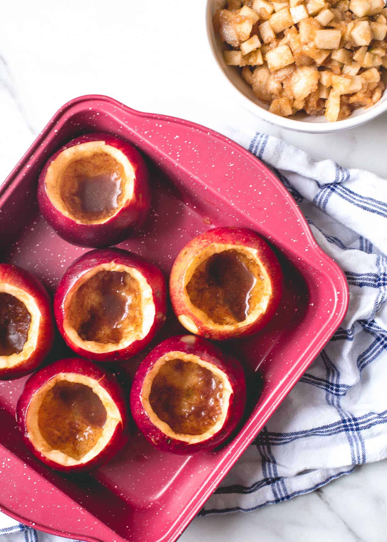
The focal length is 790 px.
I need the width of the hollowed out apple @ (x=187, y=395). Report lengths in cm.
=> 7.8 cm
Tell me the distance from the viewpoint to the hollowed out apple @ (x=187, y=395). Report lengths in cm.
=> 54.0 cm
